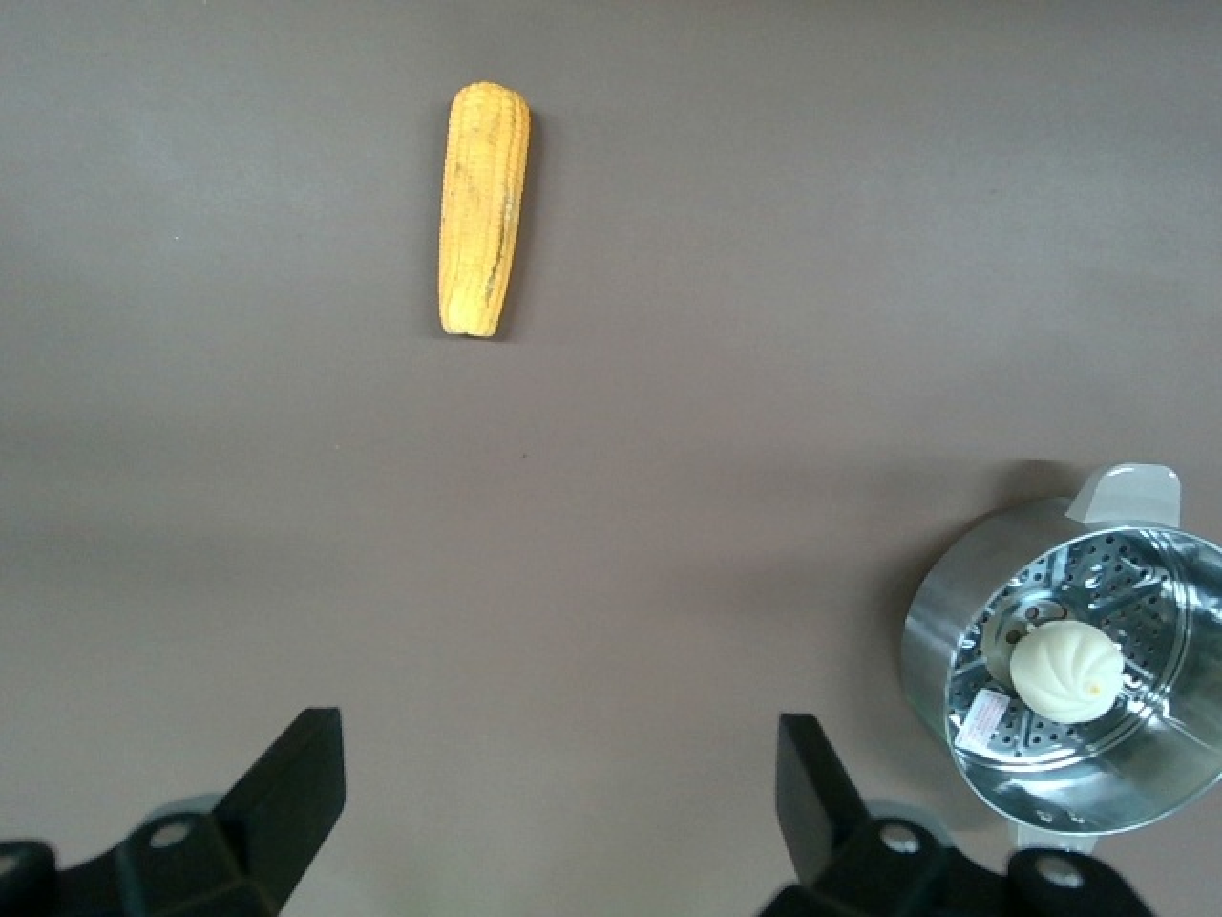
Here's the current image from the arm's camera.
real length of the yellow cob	0.151 m
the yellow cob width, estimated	0.047 m
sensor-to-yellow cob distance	0.445 m
